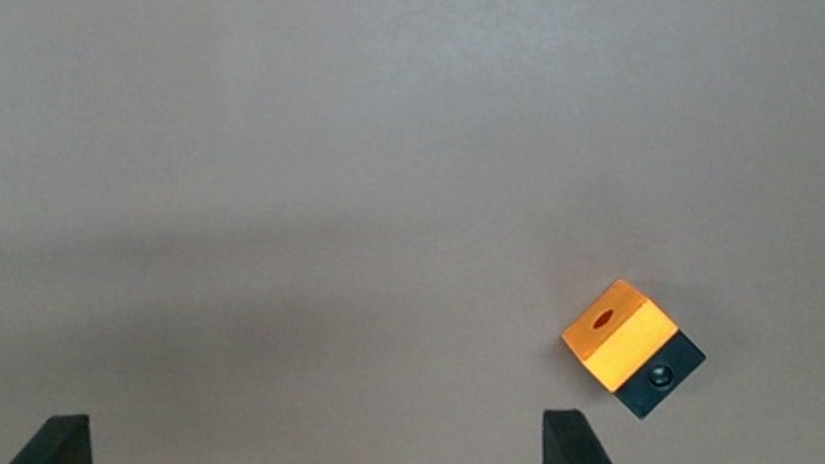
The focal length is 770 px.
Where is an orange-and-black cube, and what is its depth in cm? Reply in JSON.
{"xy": [629, 344], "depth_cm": 58.4}
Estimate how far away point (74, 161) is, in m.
0.658
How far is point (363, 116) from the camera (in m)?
0.650
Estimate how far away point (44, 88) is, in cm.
65.4
